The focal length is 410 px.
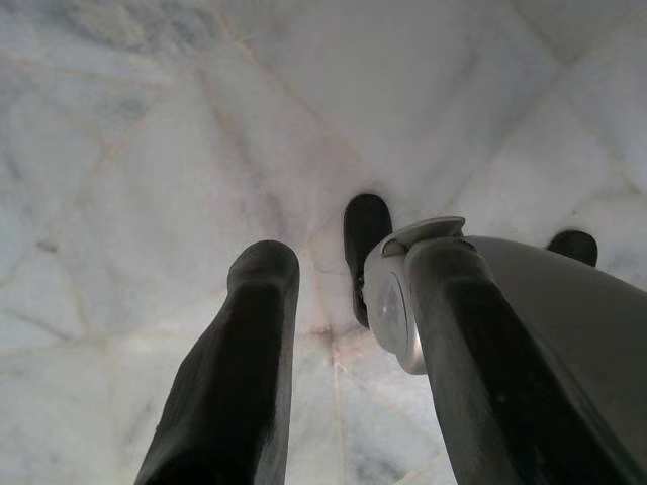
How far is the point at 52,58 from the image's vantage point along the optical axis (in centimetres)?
58.5

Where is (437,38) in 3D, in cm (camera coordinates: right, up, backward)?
(15.0, 27.7, -55.5)

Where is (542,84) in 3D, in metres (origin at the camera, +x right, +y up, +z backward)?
(0.294, 0.216, -0.556)

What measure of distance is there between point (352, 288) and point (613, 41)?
48.7 cm

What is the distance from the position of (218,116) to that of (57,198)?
277 millimetres

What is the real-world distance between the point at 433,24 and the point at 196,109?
13.69 inches

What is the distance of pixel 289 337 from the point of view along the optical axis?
3.13 inches

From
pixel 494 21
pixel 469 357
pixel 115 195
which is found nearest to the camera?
pixel 469 357

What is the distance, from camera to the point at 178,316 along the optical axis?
62.1 cm

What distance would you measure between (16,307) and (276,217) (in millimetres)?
435

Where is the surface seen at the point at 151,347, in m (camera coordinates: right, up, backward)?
(-0.271, -0.161, -0.630)

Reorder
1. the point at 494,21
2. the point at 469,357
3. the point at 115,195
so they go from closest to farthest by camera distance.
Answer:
the point at 469,357 → the point at 494,21 → the point at 115,195

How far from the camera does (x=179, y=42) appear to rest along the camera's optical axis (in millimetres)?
572

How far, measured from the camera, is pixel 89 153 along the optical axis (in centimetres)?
59.9

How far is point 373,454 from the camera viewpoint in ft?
2.071

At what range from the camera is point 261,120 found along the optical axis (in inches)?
22.78

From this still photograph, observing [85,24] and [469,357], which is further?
[85,24]

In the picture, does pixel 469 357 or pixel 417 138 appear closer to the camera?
pixel 469 357

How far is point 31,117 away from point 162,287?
312 millimetres

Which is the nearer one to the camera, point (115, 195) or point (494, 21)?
point (494, 21)

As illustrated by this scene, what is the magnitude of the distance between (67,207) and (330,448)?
54.3cm

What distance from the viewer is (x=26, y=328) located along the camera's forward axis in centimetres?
63.8

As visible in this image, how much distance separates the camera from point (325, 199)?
1.931 feet
